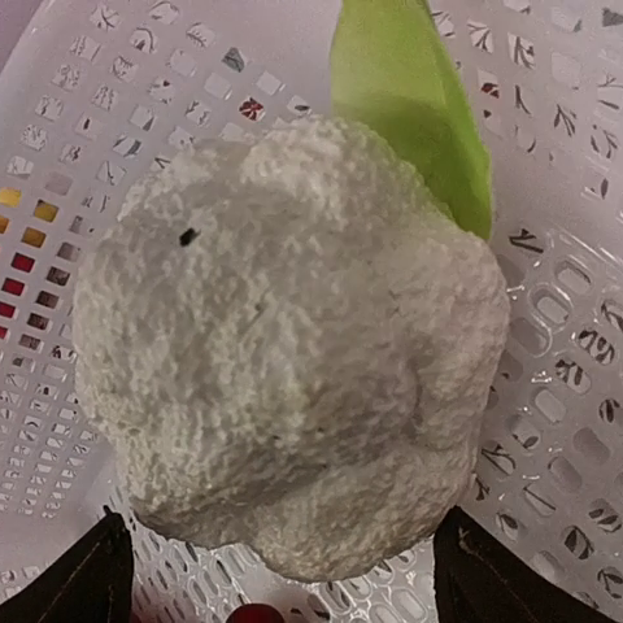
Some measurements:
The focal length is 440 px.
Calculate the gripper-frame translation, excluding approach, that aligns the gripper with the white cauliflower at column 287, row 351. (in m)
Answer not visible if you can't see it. Right: 0.00 meters / up: 0.05 meters
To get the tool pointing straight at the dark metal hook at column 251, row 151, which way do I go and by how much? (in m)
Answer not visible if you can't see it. not visible
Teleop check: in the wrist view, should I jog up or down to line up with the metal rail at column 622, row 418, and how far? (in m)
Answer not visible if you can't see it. not visible
